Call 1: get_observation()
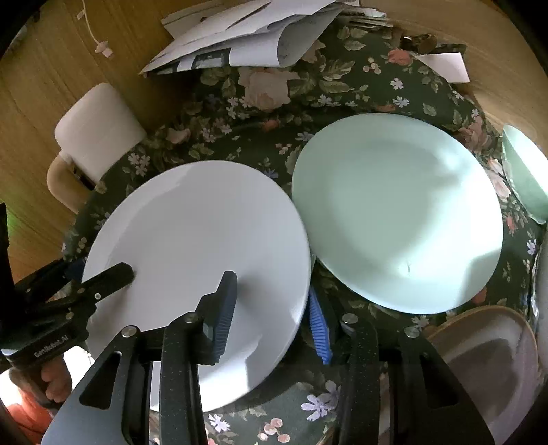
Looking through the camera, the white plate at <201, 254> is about 0.149 m away.
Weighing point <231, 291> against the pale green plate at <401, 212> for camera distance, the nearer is point <231, 291>.
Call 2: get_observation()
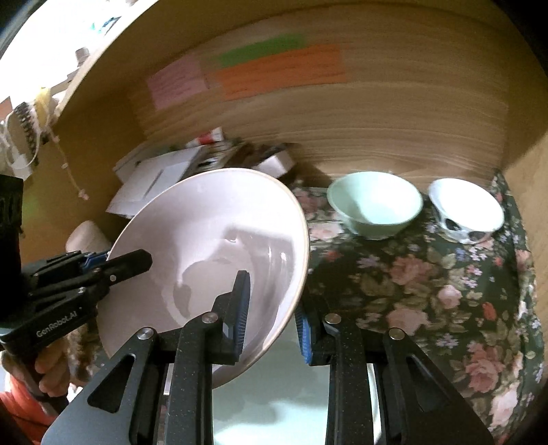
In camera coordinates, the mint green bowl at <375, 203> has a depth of 0.326 m.
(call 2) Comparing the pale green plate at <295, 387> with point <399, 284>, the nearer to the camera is the pale green plate at <295, 387>.
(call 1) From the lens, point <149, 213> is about 0.178 m away.
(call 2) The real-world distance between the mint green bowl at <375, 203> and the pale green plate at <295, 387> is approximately 0.299 m.
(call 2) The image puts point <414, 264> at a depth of 0.228 m.
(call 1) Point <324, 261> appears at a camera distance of 0.118 m.
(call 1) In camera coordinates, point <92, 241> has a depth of 0.162 m.
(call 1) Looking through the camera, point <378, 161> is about 0.162 m away.
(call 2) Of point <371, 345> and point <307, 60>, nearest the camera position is point <371, 345>.
